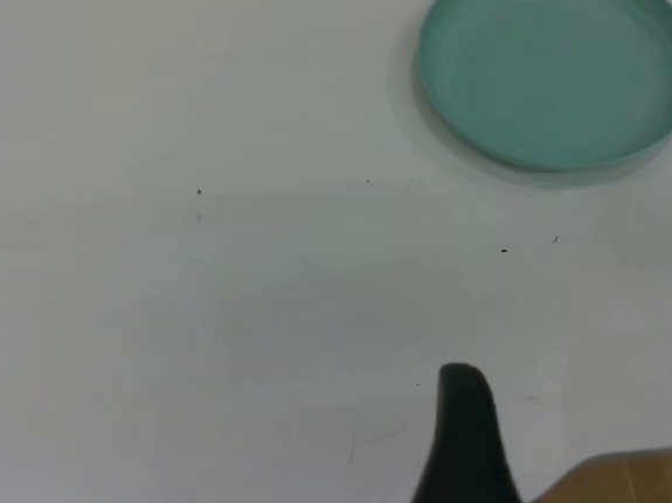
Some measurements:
Where along the depth axis is pixel <249, 174>, counting from the camera?
Options: 192mm | 814mm | 503mm | 311mm
Answer:
503mm
How far is pixel <389, 46> from where the picture was taken?
Options: 148mm | 285mm | 547mm
Answer:
547mm
Work out how far pixel <125, 14> is from pixel <389, 46>.
Options: 211mm | 145mm | 306mm
Answer:
211mm
Depth of pixel <247, 238> from the viewer?
Options: 480mm | 893mm | 258mm | 139mm
Answer:
480mm
What's the spatial distance between pixel <249, 174> and pixel <420, 36>?
Options: 320mm | 162mm
Answer:
162mm
